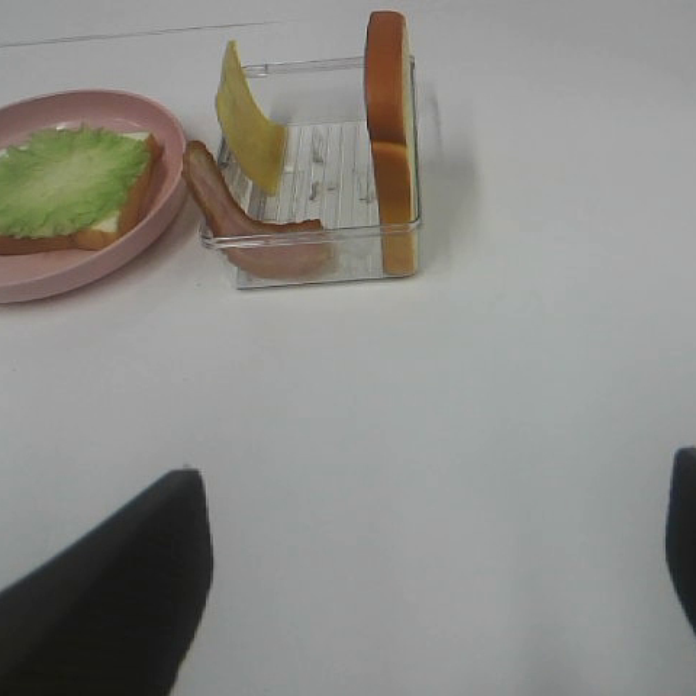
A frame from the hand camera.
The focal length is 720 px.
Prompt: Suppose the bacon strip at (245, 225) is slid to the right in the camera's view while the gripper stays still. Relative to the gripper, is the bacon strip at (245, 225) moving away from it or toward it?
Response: toward it

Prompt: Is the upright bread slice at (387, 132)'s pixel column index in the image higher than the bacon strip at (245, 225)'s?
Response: yes

